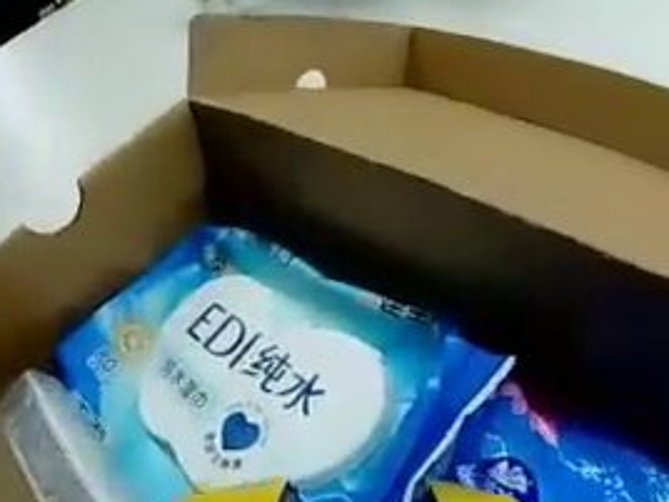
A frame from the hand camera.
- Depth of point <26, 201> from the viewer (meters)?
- 0.405m
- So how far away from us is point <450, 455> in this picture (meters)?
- 0.125m
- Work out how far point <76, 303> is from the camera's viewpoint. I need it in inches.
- 8.4in
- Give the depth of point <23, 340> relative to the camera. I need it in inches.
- 7.8in
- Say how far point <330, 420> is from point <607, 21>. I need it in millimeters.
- 398mm
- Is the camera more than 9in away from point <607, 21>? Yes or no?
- yes
